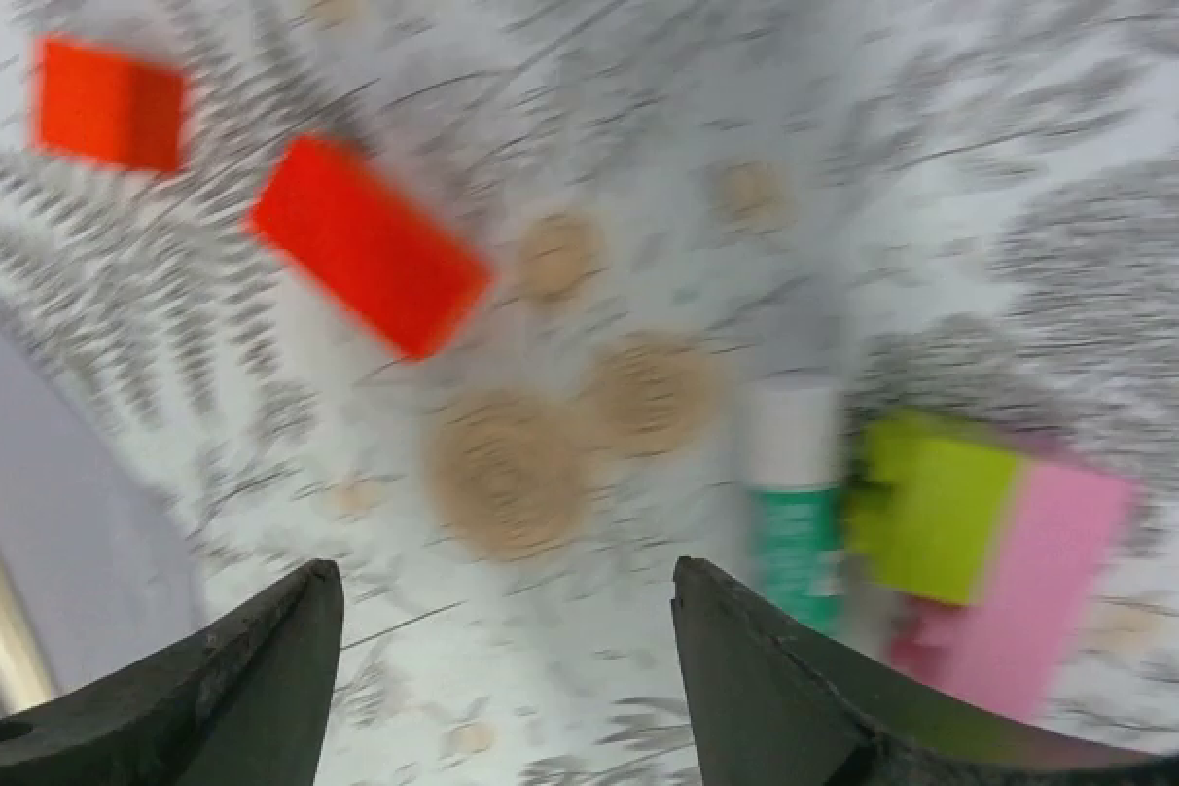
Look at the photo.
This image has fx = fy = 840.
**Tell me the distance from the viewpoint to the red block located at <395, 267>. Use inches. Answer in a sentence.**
The range from the camera to the red block located at <395, 267> is 7.1 in.

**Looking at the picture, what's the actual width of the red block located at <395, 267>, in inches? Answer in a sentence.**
Measured across, the red block located at <395, 267> comes to 1.0 in.

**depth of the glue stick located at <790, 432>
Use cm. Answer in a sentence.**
In this image, the depth of the glue stick located at <790, 432> is roughly 18.1 cm.

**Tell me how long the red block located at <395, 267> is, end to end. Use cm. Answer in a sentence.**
The longest side of the red block located at <395, 267> is approximately 5.1 cm.

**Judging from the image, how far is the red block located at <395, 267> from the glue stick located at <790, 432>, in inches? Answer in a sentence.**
As the crow flies, the red block located at <395, 267> to the glue stick located at <790, 432> is 3.6 in.

